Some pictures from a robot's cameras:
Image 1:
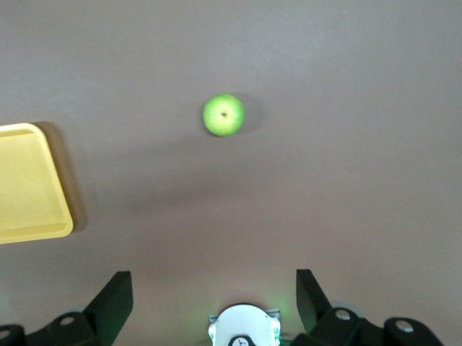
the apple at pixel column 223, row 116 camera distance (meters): 0.509
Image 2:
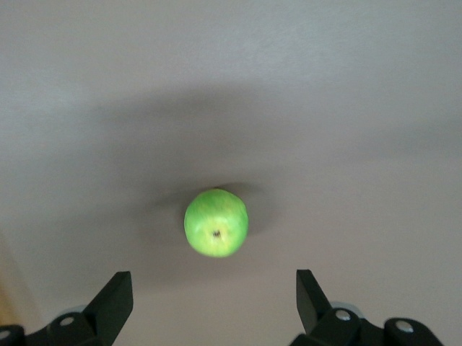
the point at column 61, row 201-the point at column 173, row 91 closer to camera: point at column 173, row 91
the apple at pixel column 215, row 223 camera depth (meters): 0.315
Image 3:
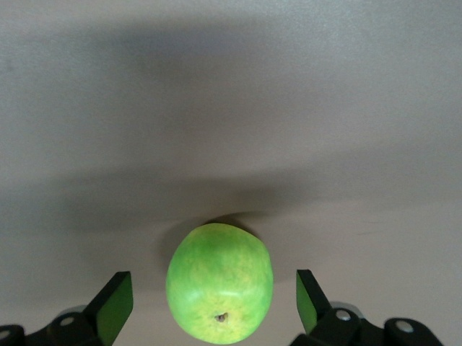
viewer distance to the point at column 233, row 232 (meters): 0.205
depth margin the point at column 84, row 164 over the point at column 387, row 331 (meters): 0.111
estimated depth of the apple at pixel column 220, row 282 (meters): 0.175
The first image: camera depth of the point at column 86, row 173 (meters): 0.623
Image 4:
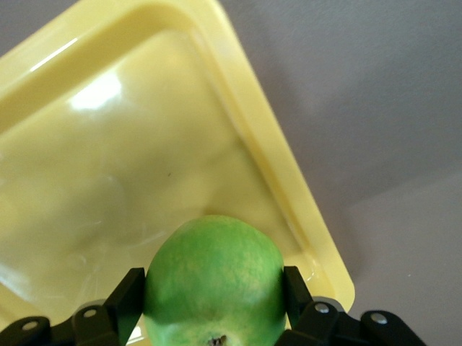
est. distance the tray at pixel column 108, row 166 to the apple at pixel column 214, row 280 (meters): 0.109
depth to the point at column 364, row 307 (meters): 0.254
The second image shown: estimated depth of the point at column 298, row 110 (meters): 0.337
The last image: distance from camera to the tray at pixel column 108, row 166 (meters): 0.184
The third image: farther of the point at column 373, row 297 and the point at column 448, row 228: point at column 373, row 297
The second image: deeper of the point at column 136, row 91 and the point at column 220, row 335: point at column 220, row 335
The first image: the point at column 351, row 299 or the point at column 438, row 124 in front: point at column 438, row 124
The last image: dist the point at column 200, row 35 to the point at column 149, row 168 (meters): 0.092
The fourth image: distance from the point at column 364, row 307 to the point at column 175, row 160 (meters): 0.218
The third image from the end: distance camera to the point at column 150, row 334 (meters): 0.461
